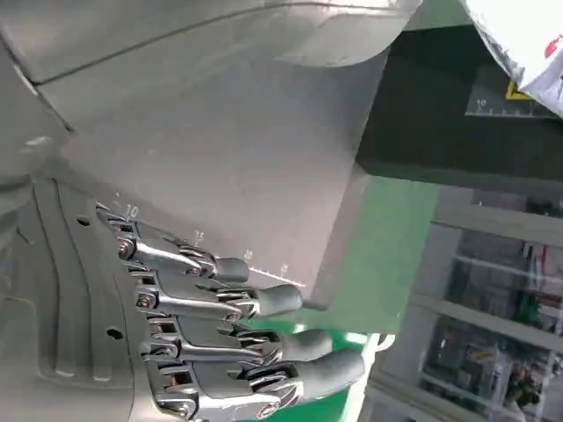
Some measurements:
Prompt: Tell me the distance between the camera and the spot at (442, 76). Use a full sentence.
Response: The z-distance from the camera to the spot at (442, 76) is 34.7 centimetres.

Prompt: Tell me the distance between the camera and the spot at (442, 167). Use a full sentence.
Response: The z-distance from the camera to the spot at (442, 167) is 32.1 centimetres.

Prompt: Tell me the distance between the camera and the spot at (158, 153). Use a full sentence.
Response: The z-distance from the camera to the spot at (158, 153) is 19.8 centimetres.

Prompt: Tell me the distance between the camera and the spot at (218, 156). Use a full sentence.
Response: The z-distance from the camera to the spot at (218, 156) is 23.1 centimetres.

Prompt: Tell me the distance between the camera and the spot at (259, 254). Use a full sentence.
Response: The z-distance from the camera to the spot at (259, 254) is 28.0 centimetres.

